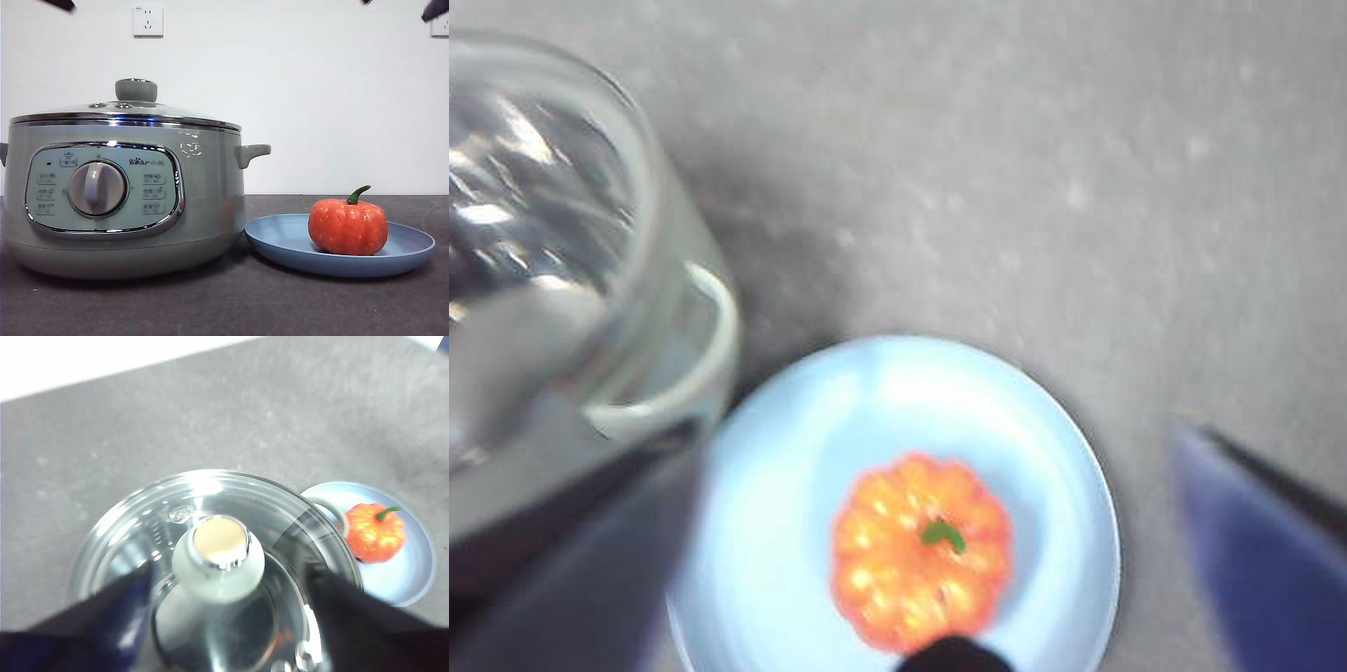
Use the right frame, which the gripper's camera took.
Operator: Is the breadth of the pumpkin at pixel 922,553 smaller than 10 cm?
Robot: Yes
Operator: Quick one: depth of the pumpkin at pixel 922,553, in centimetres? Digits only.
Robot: 31.3
